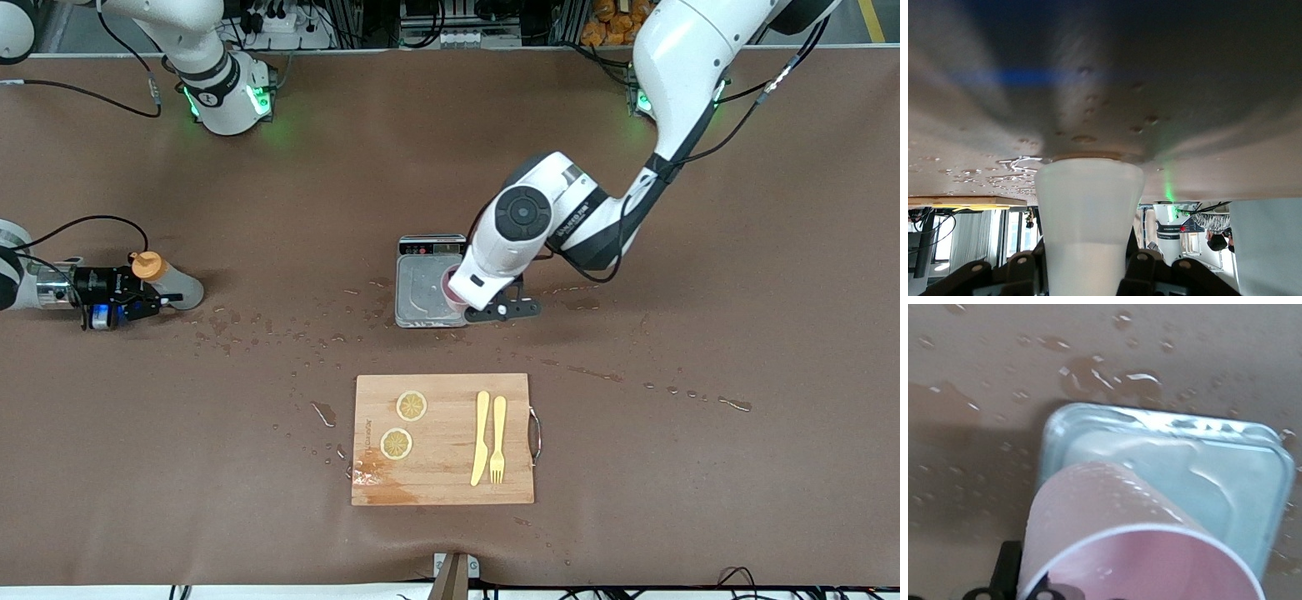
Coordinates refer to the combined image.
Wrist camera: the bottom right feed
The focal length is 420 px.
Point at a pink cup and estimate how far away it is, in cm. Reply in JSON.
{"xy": [1140, 566], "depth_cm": 19.8}
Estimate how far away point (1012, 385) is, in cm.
25.0
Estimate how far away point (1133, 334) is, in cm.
24.8
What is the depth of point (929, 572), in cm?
27.8
